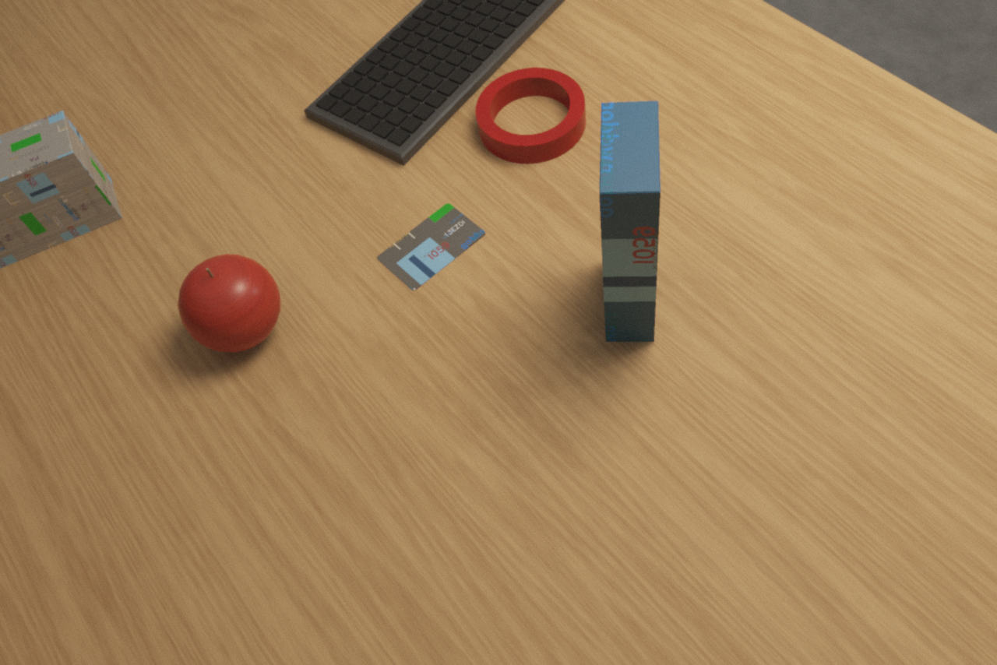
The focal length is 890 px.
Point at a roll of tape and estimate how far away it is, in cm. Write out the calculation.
Location: (537, 142)
Endpoints: (476, 119), (585, 111)
Span in the image = √((585 − 476)² + (119 − 111)²) = 109 px
True span ≈ 10.2 cm
Depth = focal length × true span / span in the image = 890 × 10.2 / 109 = 83.3 cm
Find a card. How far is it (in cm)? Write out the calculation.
Location: (431, 246)
Endpoints: (394, 274), (466, 217)
Span in the image = √((466 − 394)² + (274 − 217)²) = 92 px
True span ≈ 8.4 cm
Depth = focal length × true span / span in the image = 890 × 8.4 / 92 = 81.3 cm
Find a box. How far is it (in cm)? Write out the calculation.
Location: (629, 218)
Endpoints: (600, 221), (659, 221)
Span in the image = 659 − 600 = 59 px
True span ≈ 3.8 cm
Depth = focal length × true span / span in the image = 890 × 3.8 / 59 = 57.3 cm
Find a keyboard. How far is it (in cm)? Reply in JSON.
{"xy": [425, 72], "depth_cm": 89.2}
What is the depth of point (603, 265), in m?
0.63
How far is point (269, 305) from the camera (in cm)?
72.2
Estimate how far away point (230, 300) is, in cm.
70.0
